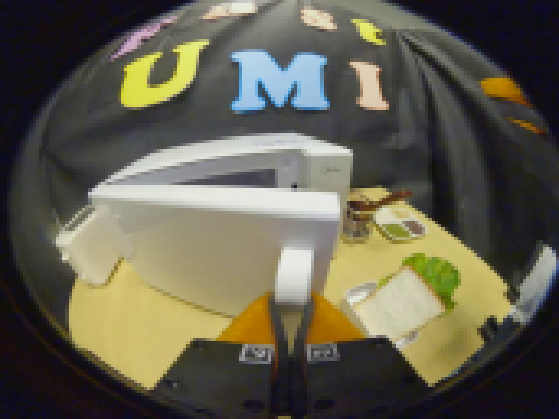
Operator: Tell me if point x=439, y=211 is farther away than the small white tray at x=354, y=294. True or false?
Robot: True.
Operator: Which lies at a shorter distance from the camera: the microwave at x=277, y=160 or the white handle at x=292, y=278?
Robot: The white handle.
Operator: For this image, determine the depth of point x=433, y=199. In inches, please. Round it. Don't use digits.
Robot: Twenty-nine inches.
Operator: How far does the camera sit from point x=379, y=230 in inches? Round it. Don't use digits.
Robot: Twenty inches.
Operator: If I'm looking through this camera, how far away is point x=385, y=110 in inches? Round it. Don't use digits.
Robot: Twenty-four inches.
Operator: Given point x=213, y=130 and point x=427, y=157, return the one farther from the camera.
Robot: Point x=427, y=157.
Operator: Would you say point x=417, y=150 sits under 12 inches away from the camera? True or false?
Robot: False.
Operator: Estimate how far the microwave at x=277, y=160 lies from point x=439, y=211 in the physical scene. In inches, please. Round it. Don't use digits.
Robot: Thirty-seven inches.
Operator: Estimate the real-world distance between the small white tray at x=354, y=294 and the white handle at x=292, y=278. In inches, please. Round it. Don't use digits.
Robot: Ten inches.
